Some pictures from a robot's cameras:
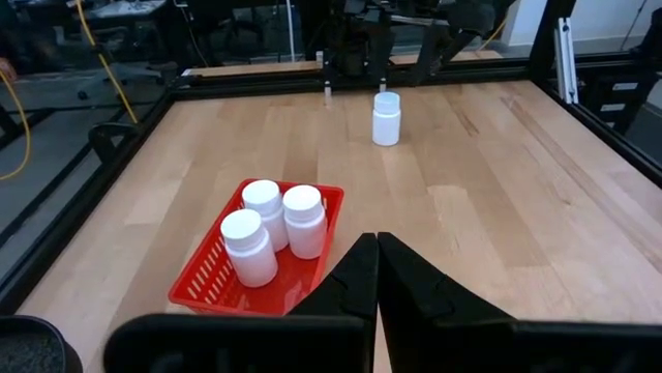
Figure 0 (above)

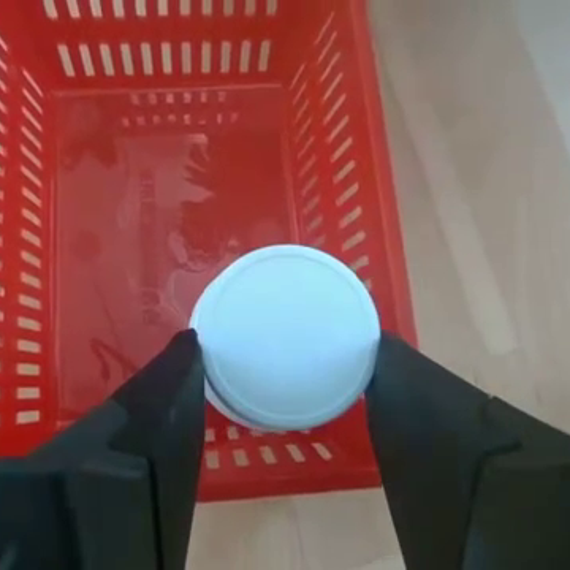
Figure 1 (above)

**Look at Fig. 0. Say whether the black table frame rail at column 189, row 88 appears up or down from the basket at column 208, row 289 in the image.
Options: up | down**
up

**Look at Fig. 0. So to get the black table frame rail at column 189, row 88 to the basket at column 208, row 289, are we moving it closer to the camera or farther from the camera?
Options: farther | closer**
closer

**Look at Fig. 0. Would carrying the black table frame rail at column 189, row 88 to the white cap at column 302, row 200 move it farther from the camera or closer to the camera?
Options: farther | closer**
closer

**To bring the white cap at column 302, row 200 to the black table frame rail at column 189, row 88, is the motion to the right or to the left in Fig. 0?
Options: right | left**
left

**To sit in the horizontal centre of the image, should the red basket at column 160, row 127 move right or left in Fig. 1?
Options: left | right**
right

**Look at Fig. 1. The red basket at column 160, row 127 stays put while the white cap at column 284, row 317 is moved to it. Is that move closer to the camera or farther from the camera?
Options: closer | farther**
farther

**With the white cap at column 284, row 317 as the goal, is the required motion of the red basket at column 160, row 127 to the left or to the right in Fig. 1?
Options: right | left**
right

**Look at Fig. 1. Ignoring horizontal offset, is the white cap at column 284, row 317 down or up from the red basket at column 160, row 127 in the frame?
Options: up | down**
down

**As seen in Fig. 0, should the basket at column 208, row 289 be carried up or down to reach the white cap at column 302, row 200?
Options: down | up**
up

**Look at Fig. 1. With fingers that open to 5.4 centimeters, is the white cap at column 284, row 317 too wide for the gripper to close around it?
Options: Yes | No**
No

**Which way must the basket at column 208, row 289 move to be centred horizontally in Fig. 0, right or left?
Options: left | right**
right

